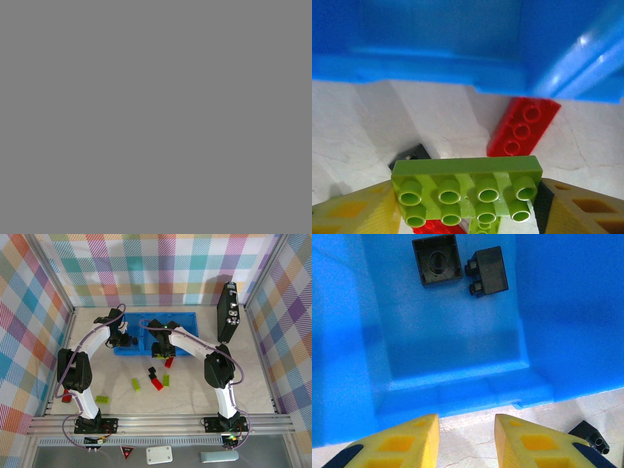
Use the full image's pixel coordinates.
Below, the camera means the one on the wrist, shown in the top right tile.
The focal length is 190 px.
the lime-green brick at [465, 170] z distance from camera (inches): 3.2
fingertip aim correction toward the lime-green brick at [465, 170] (inches; use signs: + is right and down): [-0.1, -0.7]
